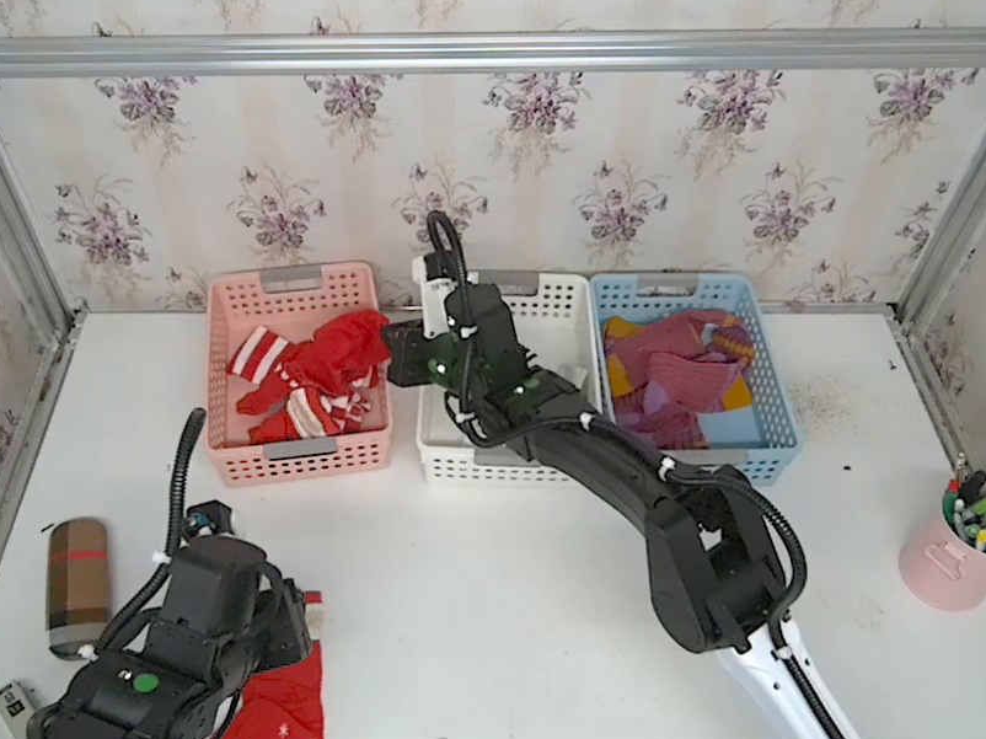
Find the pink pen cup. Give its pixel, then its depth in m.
(955, 556), 0.880 m
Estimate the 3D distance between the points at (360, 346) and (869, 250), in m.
0.691
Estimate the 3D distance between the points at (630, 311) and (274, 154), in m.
0.493
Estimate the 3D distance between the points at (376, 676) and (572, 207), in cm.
62.6
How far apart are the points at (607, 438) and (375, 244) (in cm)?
51.8
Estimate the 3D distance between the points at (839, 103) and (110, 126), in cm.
85.0
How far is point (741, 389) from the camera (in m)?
1.114
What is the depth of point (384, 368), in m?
0.962
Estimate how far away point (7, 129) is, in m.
1.041
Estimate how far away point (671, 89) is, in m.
1.038
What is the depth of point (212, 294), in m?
1.131
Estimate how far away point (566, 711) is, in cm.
88.5
